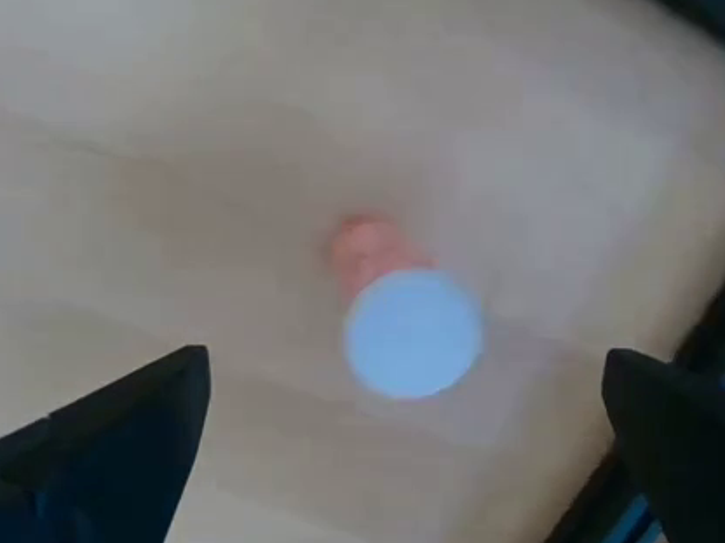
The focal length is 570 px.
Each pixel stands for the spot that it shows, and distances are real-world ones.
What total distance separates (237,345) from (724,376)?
152mm

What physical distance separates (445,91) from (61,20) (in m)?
0.098

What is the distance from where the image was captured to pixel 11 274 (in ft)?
0.505

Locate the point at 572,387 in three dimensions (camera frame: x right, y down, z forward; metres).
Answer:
(0.072, 0.040, 0.195)

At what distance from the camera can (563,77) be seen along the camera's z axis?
0.158 meters

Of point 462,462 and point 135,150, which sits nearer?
point 135,150

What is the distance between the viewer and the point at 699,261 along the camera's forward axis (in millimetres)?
185

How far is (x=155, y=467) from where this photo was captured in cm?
8.5

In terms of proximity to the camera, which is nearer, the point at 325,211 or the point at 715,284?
the point at 325,211

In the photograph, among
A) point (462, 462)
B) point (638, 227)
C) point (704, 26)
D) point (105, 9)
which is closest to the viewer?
point (105, 9)

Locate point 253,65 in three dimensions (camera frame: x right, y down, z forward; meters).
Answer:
(-0.028, -0.053, 0.145)

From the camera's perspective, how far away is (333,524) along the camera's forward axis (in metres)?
0.200

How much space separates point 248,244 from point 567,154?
9.6 cm

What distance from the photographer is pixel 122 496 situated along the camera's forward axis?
0.076 m

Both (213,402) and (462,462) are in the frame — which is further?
(462,462)

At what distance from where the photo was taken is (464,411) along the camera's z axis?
0.192 metres

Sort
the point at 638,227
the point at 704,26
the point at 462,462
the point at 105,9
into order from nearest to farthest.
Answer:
the point at 105,9
the point at 704,26
the point at 638,227
the point at 462,462

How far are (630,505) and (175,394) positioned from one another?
0.555ft

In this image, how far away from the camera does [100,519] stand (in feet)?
0.230

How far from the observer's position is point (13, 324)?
159 mm

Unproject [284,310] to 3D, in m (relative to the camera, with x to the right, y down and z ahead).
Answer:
(-0.023, 0.012, 0.170)

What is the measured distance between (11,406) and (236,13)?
0.131 m
